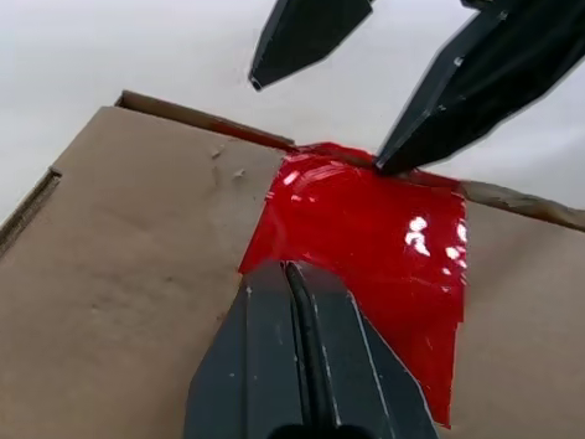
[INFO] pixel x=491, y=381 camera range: 101 millimetres
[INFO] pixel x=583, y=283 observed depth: 116 millimetres
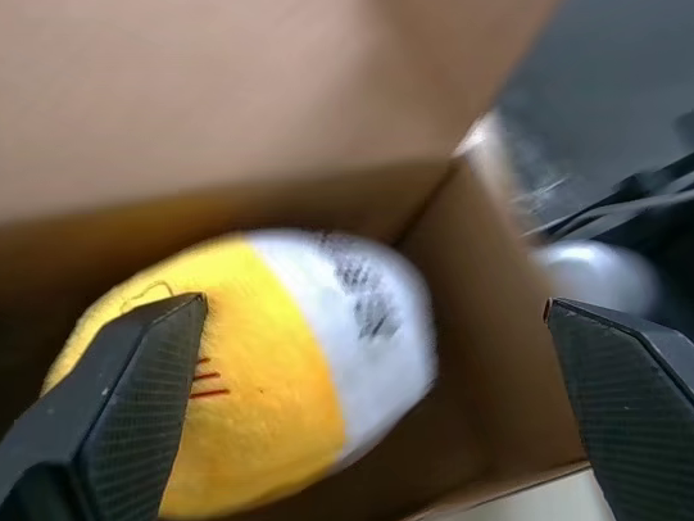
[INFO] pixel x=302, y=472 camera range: 108 millimetres
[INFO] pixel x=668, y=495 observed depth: 65 millimetres
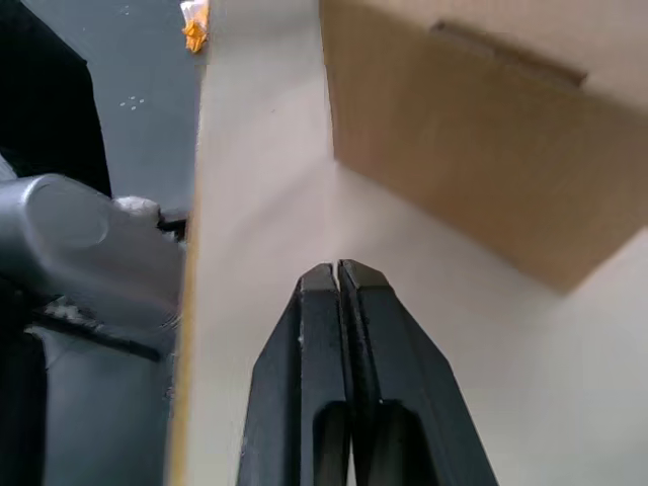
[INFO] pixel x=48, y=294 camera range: 302 millimetres
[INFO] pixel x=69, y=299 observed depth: 315 millimetres
